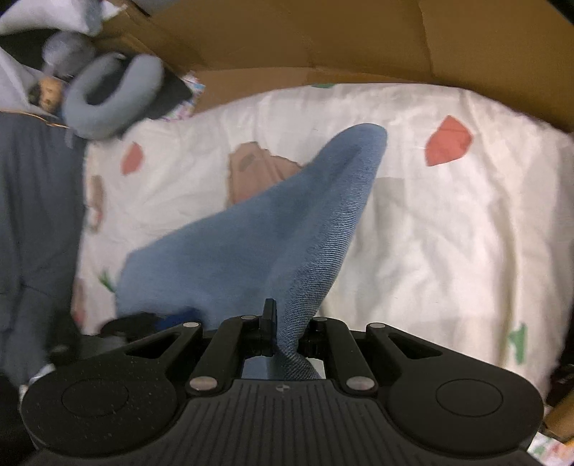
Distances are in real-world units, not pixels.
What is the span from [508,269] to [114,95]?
2.302 ft

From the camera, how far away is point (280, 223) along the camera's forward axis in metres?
0.305

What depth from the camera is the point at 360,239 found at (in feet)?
0.950

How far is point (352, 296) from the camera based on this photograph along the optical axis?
272 millimetres

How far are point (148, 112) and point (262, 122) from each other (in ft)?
0.938

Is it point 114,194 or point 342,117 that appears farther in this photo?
point 114,194

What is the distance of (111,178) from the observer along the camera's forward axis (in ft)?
1.581

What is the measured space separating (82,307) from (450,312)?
2.535 ft

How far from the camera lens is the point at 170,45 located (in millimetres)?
423

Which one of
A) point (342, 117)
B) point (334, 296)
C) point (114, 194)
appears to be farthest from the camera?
point (114, 194)

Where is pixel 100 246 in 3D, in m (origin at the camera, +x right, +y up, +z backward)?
(-0.423, -0.007, -0.504)

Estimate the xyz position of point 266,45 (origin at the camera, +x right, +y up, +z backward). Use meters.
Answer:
(-0.034, 0.327, -0.354)

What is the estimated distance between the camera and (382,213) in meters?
0.284

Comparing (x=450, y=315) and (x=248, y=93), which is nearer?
(x=450, y=315)

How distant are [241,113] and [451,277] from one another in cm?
38.1

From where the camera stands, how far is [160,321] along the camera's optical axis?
0.320 metres

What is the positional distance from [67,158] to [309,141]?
59.5 cm

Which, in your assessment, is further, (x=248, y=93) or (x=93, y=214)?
(x=93, y=214)

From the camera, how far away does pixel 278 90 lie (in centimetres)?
38.4

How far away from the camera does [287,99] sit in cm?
37.2

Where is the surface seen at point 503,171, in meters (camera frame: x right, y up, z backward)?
(0.225, 0.075, -0.204)

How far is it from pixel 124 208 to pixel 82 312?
0.339m

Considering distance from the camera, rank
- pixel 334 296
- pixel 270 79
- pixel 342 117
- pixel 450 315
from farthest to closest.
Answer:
pixel 270 79, pixel 342 117, pixel 334 296, pixel 450 315
